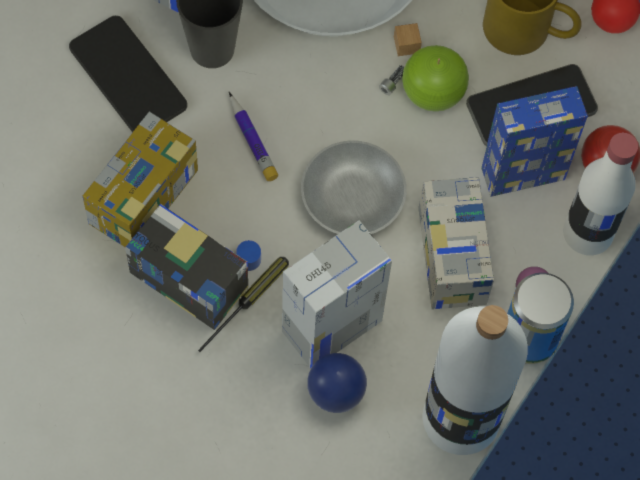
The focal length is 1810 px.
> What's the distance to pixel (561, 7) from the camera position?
7.1 feet
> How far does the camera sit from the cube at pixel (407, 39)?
7.2 feet
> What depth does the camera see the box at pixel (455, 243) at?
6.7 feet
